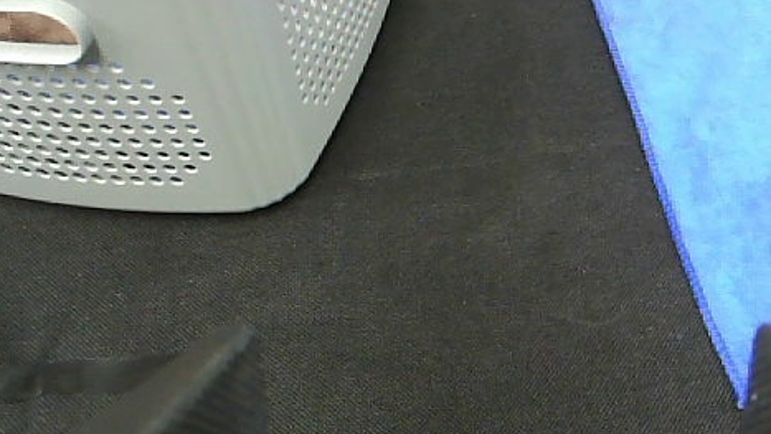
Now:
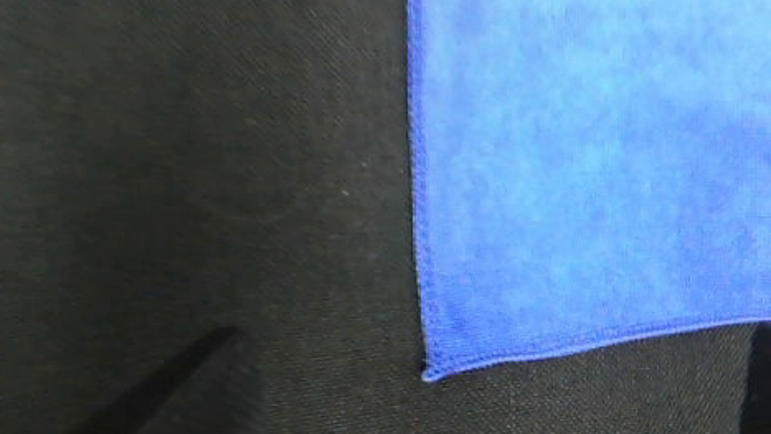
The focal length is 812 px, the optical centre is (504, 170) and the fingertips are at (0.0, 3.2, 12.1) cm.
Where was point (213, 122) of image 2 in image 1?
[563, 274]
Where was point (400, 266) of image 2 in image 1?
[700, 341]
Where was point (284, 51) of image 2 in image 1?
[594, 233]
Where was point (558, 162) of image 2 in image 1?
out of view
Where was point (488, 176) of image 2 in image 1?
[745, 280]
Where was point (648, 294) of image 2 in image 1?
out of view
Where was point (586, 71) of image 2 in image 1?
out of view
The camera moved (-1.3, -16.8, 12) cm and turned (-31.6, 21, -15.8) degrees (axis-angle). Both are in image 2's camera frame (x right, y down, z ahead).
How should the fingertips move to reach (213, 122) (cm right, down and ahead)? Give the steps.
Match in image 1: (563, 274)
Lens distortion: small
Corrected for the turn = (563, 274) rotated by (31.6, -21, 15.8) degrees = (280, -235)
Shift in y = -235 - 122 = -357 px
Pixels from centre = -235 - 170 = -405 px
Depth = (focal length * move down - pixels from centre * move ahead) / shift = (812 * (-16.8) - (-405) * 12) / (-357) = (-13641.6 - (-4860)) / (-357) = -8781.6 / (-357) = 24.6 cm
Right of the camera = (x - centre x) * depth / focal length = (213 - 504) * 24.6 / 812 = -8.8 cm
Down from the camera = (y - centre y) * depth / focal length = (122 - 170) * 24.6 / 812 = -1.5 cm
From the fingertips = (right, down, depth) - fingertips = (-8.8, -1.5, 24.6) - (0.0, 3.2, 12.1) = (-8.8, -4.7, 12.5) cm
Would the fingertips close on that exact spot? no
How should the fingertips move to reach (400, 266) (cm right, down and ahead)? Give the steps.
Match in image 1: (700, 341)
Lens distortion: small
Corrected for the turn = (700, 341) rotated by (31.6, -21, 15.8) degrees = (405, -114)
Shift in y = -114 - 266 = -380 px
Pixels from centre = -114 - 170 = -284 px
Depth = (focal length * move down - pixels from centre * move ahead) / shift = (812 * (-16.8) - (-284) * 12) / (-380) = (-13641.6 - (-3408)) / (-380) = -10233.6 / (-380) = 26.9 cm
Right of the camera = (x - centre x) * depth / focal length = (400 - 504) * 26.9 / 812 = -3.4 cm
Down from the camera = (y - centre y) * depth / focal length = (266 - 170) * 26.9 / 812 = 3.2 cm
From the fingertips = (right, down, depth) - fingertips = (-3.4, 3.2, 26.9) - (0.0, 3.2, 12.1) = (-3.4, 0.0, 14.8) cm
Would the fingertips close on that exact spot? no
